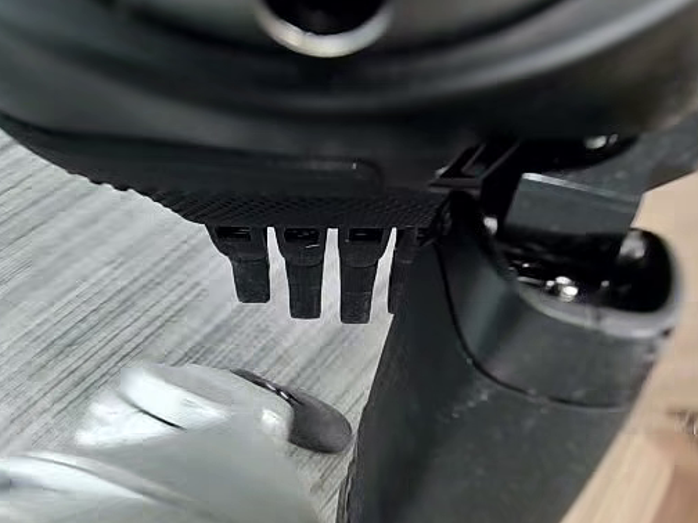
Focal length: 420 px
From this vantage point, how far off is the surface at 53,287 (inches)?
20.8 inches.
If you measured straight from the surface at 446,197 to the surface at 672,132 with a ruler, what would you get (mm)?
34 millimeters.
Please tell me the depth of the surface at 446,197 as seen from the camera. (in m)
0.075 meters.
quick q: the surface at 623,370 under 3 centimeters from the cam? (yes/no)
No.
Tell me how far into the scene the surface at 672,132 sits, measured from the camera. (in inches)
2.6 inches.
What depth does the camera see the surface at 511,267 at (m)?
0.069 meters.
